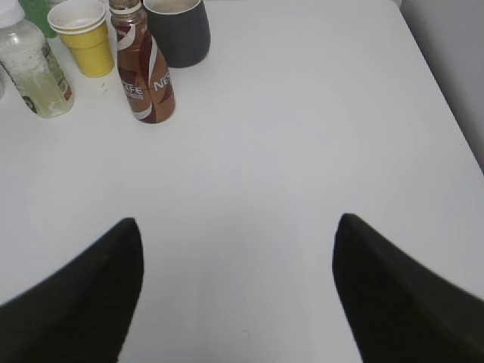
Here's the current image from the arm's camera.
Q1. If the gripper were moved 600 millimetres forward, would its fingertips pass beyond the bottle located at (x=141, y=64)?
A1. Yes.

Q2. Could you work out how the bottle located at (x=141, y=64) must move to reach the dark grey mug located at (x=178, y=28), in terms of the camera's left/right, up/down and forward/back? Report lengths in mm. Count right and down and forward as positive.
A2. 26, -68, 79

